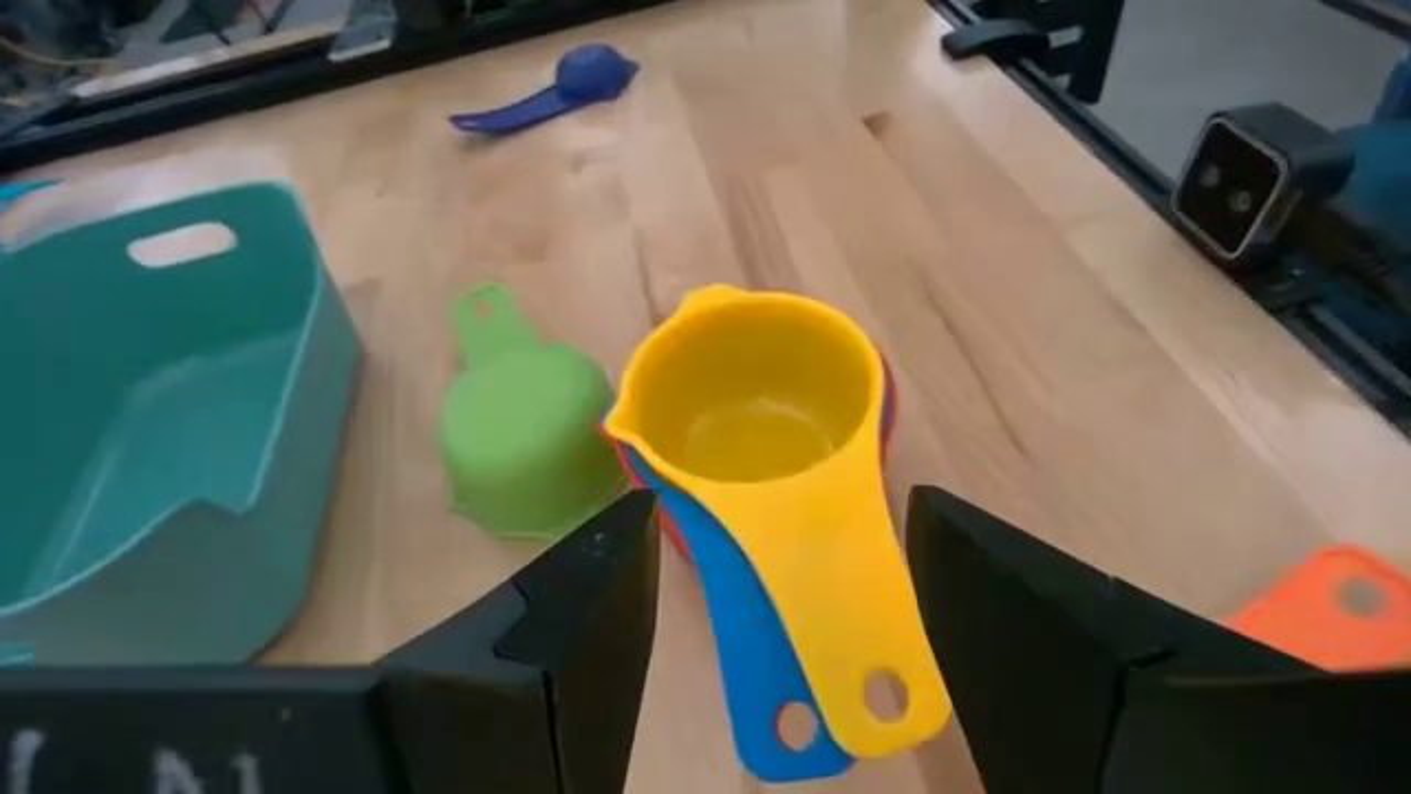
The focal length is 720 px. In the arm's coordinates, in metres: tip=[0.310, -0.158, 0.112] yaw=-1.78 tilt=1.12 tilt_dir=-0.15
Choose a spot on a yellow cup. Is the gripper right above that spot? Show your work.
Yellow cup: pixel (759, 431)
Going straight down, the gripper lands at: (797, 705)
Gap right in the picture ≈ -0.005 m
Gap up in the picture ≈ 0.097 m
Picture right, in the arm's axes = (cos(yaw), sin(yaw)) = (cos(-1.78), sin(-1.78)) = (-0.208, -0.978)
Picture up, in the arm's axes = (-sin(yaw), cos(yaw)) = (0.978, -0.208)
Move = gap right × picture right + gap up × picture up = -0.005 × (-0.208, -0.978) + 0.097 × (0.978, -0.208) = (0.096, -0.015) m
Goal = tip + move = (0.310, -0.158) + (0.096, -0.015) = (0.406, -0.173) m
Distance to move = √(0.096² + (-0.015)²) = 0.097 m
Lined up (within 0.02 m)? 0.097 ≥ 0.02, so no
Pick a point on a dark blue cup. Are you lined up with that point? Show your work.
Dark blue cup: pixel (739, 660)
Going straight down, the gripper lands at: (797, 705)
Gap right in the picture ≈ -0.012 m
Gap up in the picture ≈ 0.010 m
Picture right, in the arm's axes = (cos(yaw), sin(yaw)) = (cos(-1.78), sin(-1.78)) = (-0.208, -0.978)
Picture up, in the arm's axes = (-sin(yaw), cos(yaw)) = (0.978, -0.208)
Move = gap right × picture right + gap up × picture up = -0.012 × (-0.208, -0.978) + 0.010 × (0.978, -0.208) = (0.012, 0.010) m
Goal = tip + move = (0.310, -0.158) + (0.012, 0.010) = (0.322, -0.148) m
Distance to move = √(0.012² + 0.010²) = 0.016 m
Lined up (within 0.02 m)? 0.016 < 0.02, so yes
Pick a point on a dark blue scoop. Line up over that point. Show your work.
Dark blue scoop: pixel (591, 76)
Going straight down, the gripper lands at: (797, 705)
Gap right in the picture ≈ -0.100 m
Gap up in the picture ≈ 0.421 m
Picture right, in the arm's axes = (cos(yaw), sin(yaw)) = (cos(-1.78), sin(-1.78)) = (-0.208, -0.978)
Picture up, in the arm's axes = (-sin(yaw), cos(yaw)) = (0.978, -0.208)
Move = gap right × picture right + gap up × picture up = -0.100 × (-0.208, -0.978) + 0.421 × (0.978, -0.208) = (0.433, 0.010) m
Goal = tip + move = (0.310, -0.158) + (0.433, 0.010) = (0.743, -0.148) m
Distance to move = √(0.433² + 0.010²) = 0.433 m
Lined up before moving (within 0.02 m)? 0.433 ≥ 0.02, so no
